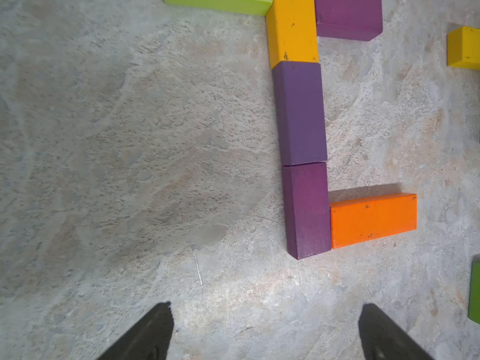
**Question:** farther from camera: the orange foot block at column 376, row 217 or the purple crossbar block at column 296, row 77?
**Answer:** the orange foot block

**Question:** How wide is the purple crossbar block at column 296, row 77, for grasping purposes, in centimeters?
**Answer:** 3.1 cm

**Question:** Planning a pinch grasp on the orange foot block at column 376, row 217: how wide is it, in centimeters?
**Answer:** 3.0 cm

